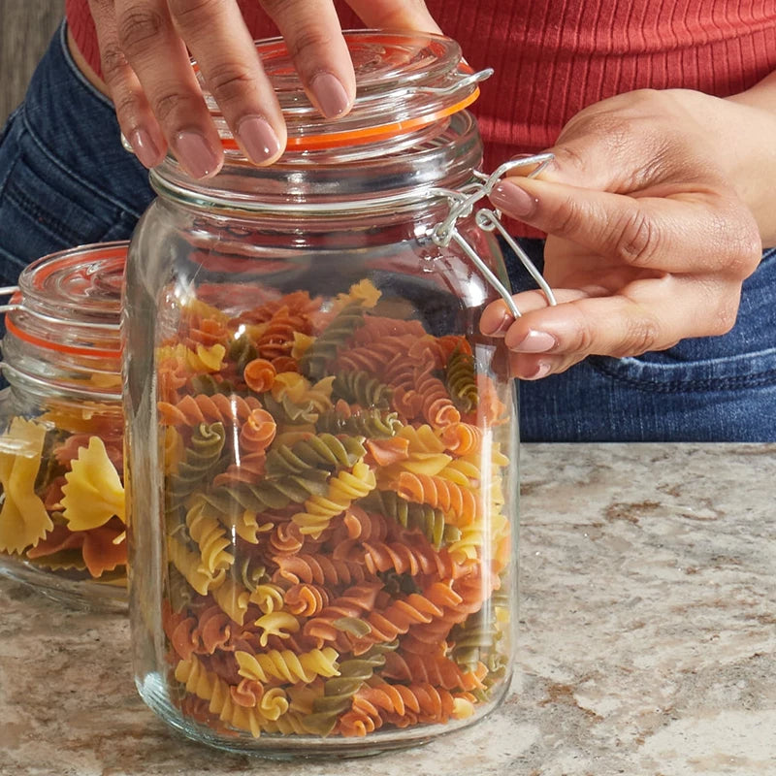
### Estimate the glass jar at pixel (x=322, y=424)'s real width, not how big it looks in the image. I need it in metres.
Best guess: 0.121 metres.

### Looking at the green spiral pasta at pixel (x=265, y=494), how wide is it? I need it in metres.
0.009 metres

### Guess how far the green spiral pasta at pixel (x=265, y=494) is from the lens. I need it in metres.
The green spiral pasta at pixel (x=265, y=494) sits about 0.583 metres away.

